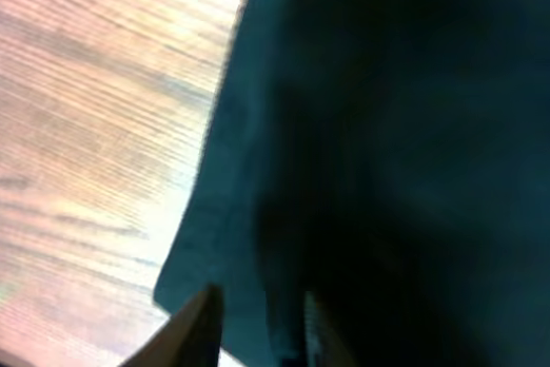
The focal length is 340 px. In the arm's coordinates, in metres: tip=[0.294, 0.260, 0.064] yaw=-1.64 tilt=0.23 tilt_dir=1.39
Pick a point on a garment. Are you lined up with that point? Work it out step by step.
Garment: pixel (409, 103)
Spot straight below the gripper: (297, 193)
Error right in the image ≈ 0.042 m
Error up in the image ≈ 0.043 m
Image right, in the arm's axes = (cos(yaw), sin(yaw)) = (cos(-1.64), sin(-1.64)) = (-0.069, -0.998)
Image up, in the arm's axes = (-sin(yaw), cos(yaw)) = (0.998, -0.069)
Move = error right × image right + error up × image up = 0.042 × (-0.069, -0.998) + 0.043 × (0.998, -0.069) = (0.040, -0.045) m
Goal = tip + move = (0.294, 0.260) + (0.040, -0.045) = (0.334, 0.215) m
Length of the move = √(0.040² + (-0.045)²) = 0.060 m
Lined up (within 0.02 m)? 0.060 ≥ 0.02, so no
